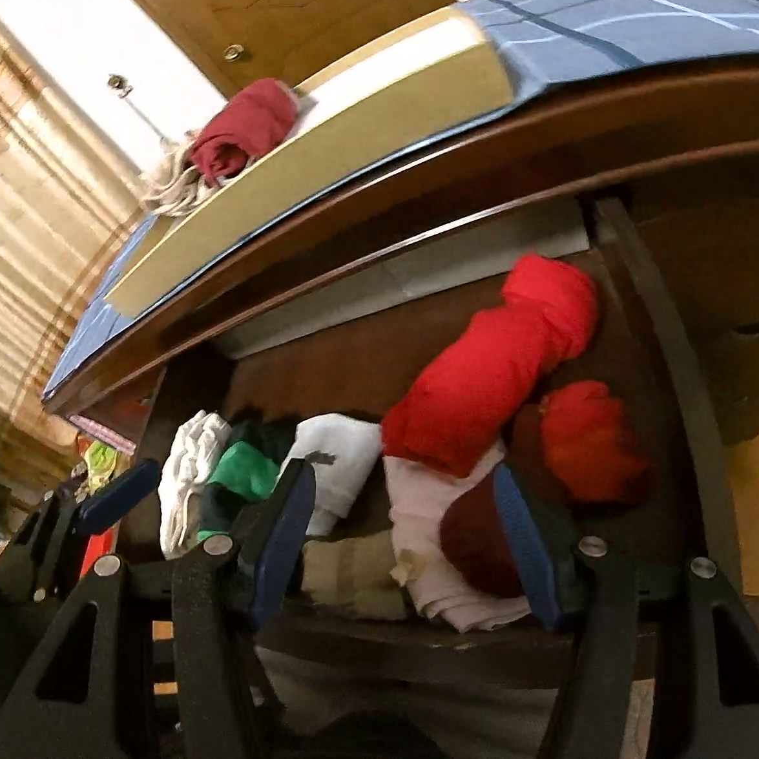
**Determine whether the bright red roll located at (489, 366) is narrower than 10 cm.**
Yes.

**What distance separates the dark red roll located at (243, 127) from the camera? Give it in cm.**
24.5 cm.

